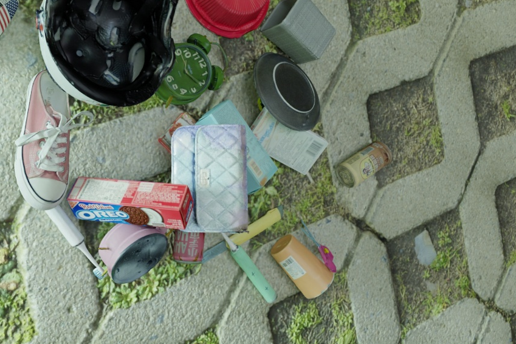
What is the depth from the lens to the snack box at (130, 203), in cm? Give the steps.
Opposite edges: (67, 197), (193, 210)
Real span across the view ~ 21.3 cm
Span in pixels = sqrt((193 - 67)**2 + (210 - 197)**2) = 127 px
Focal length ~ 560 px
Depth = focal length * real span / span in pixels = 560 * 21.3 / 127 = 93.9 cm
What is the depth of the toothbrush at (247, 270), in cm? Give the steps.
Opposite edges: (222, 233), (274, 300)
Real span across the view ~ 16.8 cm
Span in pixels = sqrt((274 - 222)**2 + (300 - 233)**2) = 85 px
Depth = focal length * real span / span in pixels = 560 * 16.8 / 85 = 110.7 cm
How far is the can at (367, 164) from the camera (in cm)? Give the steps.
Opposite edges: (338, 181), (388, 148)
Real span across the view ~ 12.8 cm
Span in pixels = sqrt((388 - 338)**2 + (181 - 148)**2) = 60 px
Depth = focal length * real span / span in pixels = 560 * 12.8 / 60 = 119.5 cm
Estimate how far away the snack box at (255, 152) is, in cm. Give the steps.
Opposite edges: (211, 109), (266, 183)
Real span across the view ~ 17.6 cm
Span in pixels = sqrt((266 - 211)**2 + (183 - 109)**2) = 92 px
Depth = focal length * real span / span in pixels = 560 * 17.6 / 92 = 107.1 cm
